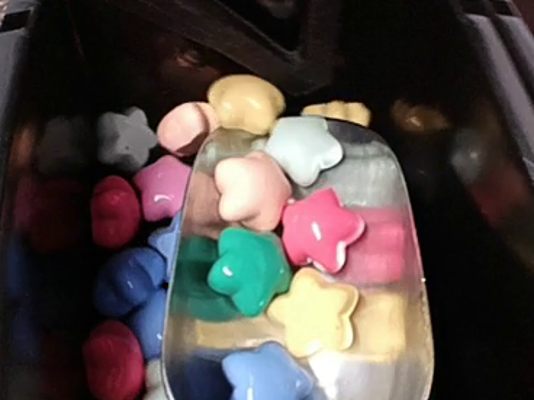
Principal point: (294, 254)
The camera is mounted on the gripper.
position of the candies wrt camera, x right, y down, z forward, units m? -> -0.004, 0.004, 0.130
